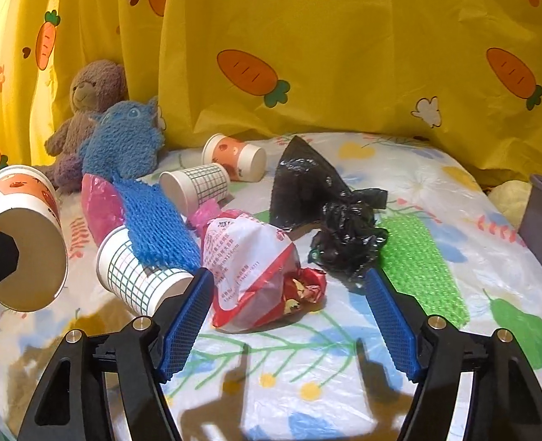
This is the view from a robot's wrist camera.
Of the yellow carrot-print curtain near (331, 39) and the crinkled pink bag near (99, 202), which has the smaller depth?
Between the crinkled pink bag near (99, 202) and the yellow carrot-print curtain near (331, 39), the nearer to the camera turns out to be the crinkled pink bag.
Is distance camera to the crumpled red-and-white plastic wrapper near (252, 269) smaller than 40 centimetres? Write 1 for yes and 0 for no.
1
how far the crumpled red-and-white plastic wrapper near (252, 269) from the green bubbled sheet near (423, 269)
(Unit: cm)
The vector from the crumpled red-and-white plastic wrapper near (252, 269) to the green bubbled sheet near (423, 269) has a length of 13 centimetres.
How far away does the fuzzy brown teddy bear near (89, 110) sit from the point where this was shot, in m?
The fuzzy brown teddy bear near (89, 110) lies at roughly 0.49 metres from the camera.
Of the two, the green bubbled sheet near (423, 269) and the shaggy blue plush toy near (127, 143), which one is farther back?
Measured from the camera, the farther of the green bubbled sheet near (423, 269) and the shaggy blue plush toy near (127, 143) is the shaggy blue plush toy.
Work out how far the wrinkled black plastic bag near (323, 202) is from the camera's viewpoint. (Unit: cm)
The camera is separated from the wrinkled black plastic bag near (323, 202) by 26 centimetres.
